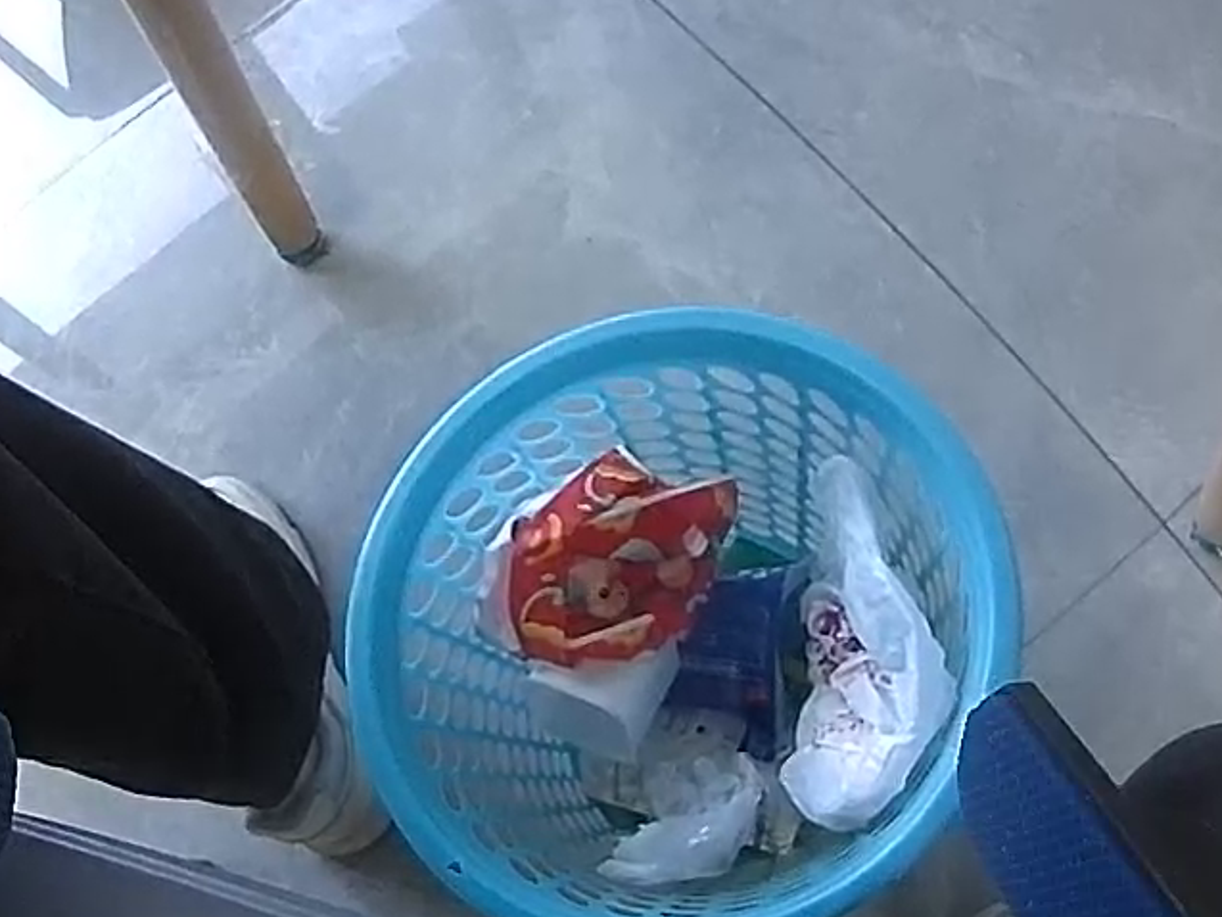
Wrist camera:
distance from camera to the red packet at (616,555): 22 inches.
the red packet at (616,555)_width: 4 inches.
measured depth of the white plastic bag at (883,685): 18 inches.
